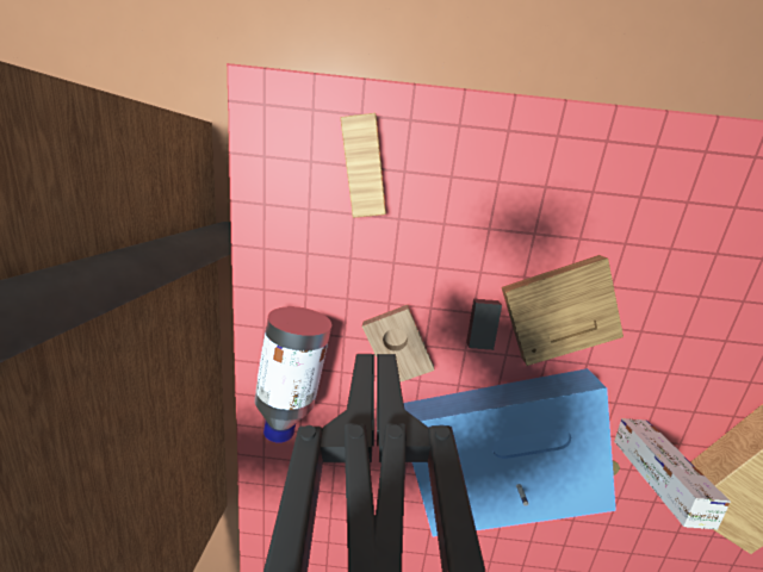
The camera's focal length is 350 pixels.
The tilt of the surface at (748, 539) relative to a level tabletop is 0 deg.
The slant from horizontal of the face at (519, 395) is 90 deg.
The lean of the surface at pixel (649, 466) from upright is 0 deg.
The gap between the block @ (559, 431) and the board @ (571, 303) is 2.5 cm.
